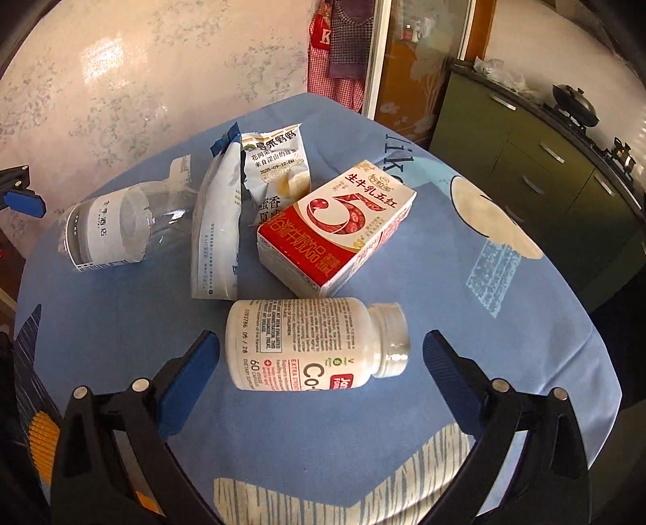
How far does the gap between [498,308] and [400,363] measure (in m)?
0.12

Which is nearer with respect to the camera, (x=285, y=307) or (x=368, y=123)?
(x=285, y=307)

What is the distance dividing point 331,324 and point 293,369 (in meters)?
0.03

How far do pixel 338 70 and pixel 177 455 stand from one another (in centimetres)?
110.3

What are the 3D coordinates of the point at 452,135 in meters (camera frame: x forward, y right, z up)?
(1.100, 0.731, 0.714)

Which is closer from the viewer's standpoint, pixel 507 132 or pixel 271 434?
pixel 271 434

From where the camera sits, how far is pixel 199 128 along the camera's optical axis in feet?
2.36

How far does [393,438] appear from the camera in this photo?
0.375 ft

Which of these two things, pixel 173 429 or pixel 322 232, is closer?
pixel 173 429

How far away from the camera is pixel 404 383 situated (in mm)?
134

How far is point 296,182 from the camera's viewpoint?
179 millimetres

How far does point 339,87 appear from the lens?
81.1cm

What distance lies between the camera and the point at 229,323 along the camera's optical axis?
10.4cm

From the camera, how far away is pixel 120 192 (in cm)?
14.8

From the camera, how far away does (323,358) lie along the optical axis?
0.10 meters

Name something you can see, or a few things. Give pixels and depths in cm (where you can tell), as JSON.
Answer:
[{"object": "pale marbled wall", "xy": [120, 81]}, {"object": "clear plastic bottle", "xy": [108, 226]}, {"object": "red-and-white milk carton", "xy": [339, 230], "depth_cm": 15.0}, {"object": "white pill bottle", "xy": [298, 343], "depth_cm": 10.3}]

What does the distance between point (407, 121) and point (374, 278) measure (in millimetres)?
1134

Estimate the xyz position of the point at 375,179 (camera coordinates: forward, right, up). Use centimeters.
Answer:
(18.3, 4.3, 6.6)
